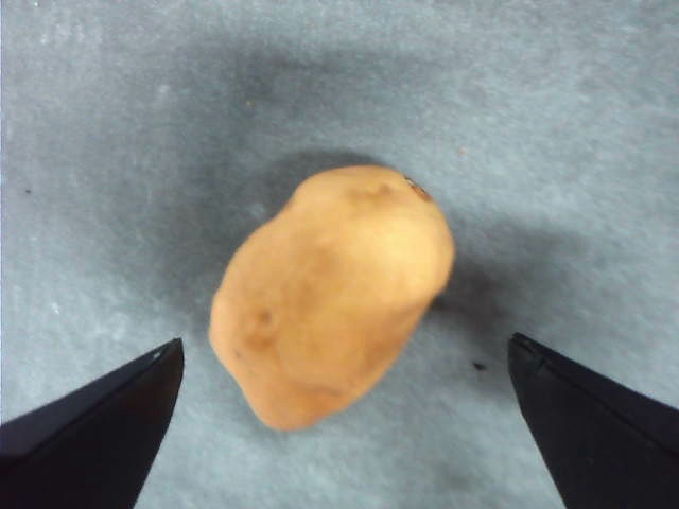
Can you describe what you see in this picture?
A single yellowish-brown potato lies on a grey surface, with two dark gripper fingers showing at the lower corners.
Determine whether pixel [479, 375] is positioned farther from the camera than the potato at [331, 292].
Yes
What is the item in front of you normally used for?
It is normally cooked and eaten as food.
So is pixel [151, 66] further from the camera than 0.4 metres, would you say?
No
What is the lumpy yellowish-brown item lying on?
It is lying on a grey surface.
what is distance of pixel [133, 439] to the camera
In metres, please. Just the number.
0.105
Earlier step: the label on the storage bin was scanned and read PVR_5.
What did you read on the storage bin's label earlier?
PVR_5
